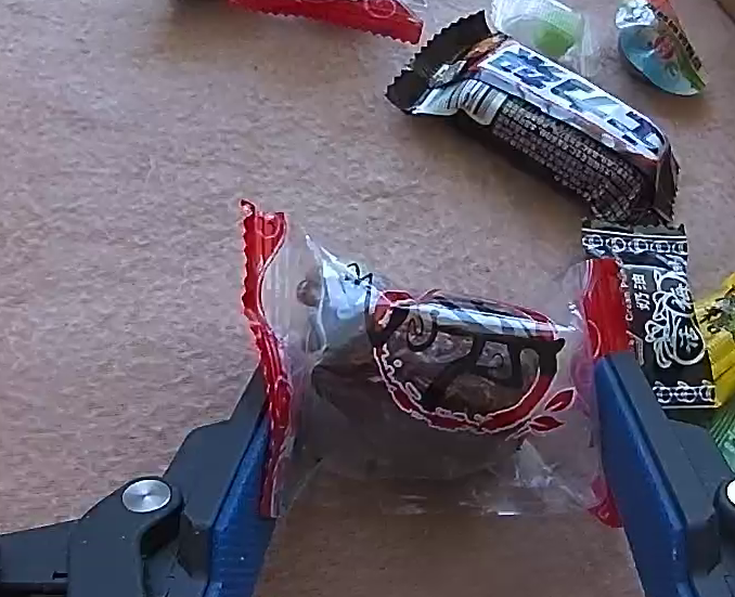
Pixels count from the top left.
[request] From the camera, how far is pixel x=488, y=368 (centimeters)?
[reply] 10.5 centimeters.
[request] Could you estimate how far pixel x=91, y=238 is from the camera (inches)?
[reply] 5.5 inches.
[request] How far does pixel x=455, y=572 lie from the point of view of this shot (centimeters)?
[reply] 11.9 centimeters.
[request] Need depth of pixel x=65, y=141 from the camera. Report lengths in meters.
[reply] 0.150 meters.
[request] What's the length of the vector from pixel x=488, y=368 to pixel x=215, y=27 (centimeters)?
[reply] 13.0 centimeters.
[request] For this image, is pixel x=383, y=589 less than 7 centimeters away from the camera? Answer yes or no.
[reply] No.
